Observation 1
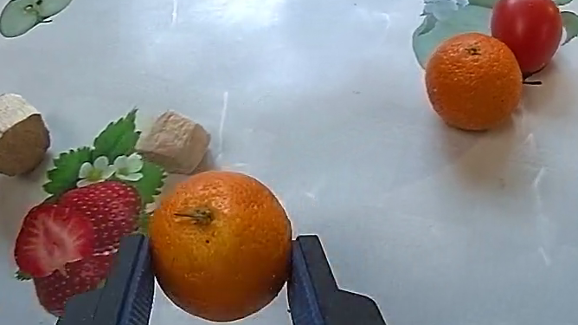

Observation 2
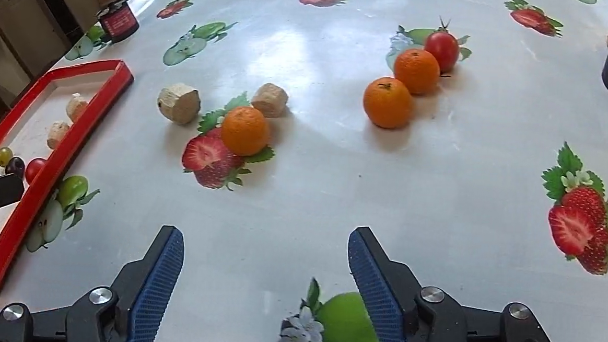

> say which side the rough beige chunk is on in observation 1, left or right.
left
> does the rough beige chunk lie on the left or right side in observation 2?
left
